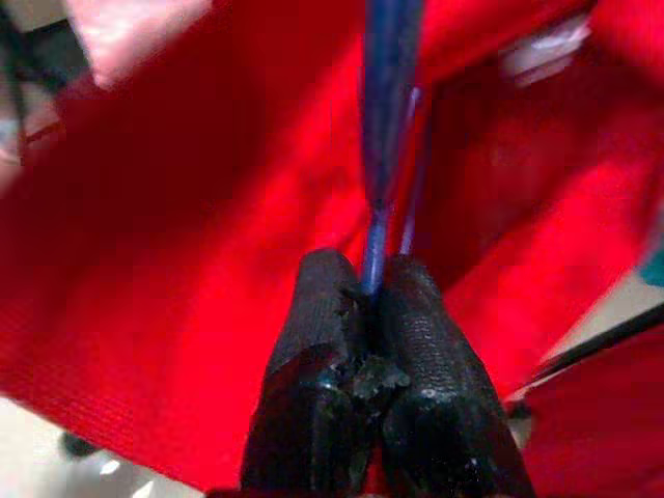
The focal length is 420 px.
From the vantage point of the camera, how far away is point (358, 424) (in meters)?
0.059

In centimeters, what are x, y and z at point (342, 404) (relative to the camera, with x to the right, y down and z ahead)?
(0.2, 2.2, 5.7)

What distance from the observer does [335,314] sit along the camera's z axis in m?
0.068

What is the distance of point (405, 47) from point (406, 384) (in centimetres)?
5.1

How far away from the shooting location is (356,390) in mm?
60

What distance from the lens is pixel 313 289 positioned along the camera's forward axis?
7.5 cm

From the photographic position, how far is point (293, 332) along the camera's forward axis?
6.8 centimetres

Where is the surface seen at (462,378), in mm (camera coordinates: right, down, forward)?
(19, 19, 59)

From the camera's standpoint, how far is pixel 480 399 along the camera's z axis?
5.8 cm

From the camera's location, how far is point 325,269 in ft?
0.267

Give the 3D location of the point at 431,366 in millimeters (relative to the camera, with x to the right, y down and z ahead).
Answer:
(15, 18, 61)

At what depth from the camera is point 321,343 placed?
0.063 m

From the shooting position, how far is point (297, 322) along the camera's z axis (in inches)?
2.74

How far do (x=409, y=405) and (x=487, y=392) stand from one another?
11mm
